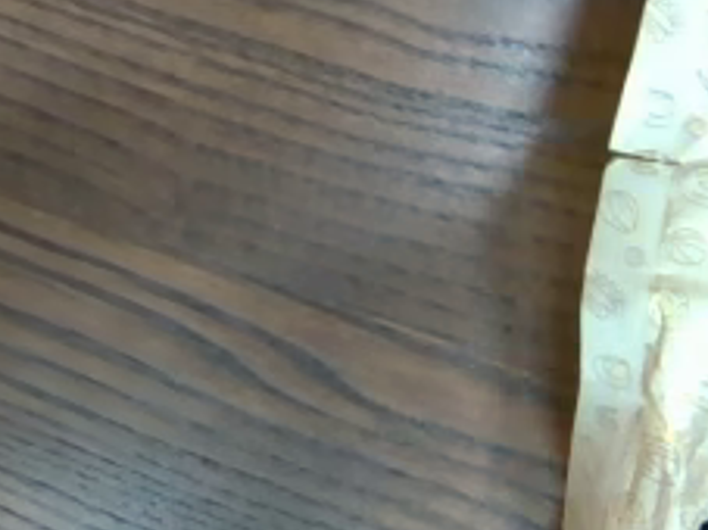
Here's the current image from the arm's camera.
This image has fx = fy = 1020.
distance camera the surface at (628,201)
A) 6 inches
B) 3 inches

A

distance camera the surface at (634,151)
(in inches) Round it.

6 inches.

distance camera the surface at (54,244)
A) 7 inches
B) 10 inches

A

distance camera the surface at (79,110)
A) 11 inches
B) 7 inches
C) 20 inches

B

distance camera the surface at (497,366)
A) 15 inches
B) 7 inches

B

distance camera the surface at (375,272)
A) 13 inches
B) 7 inches

B

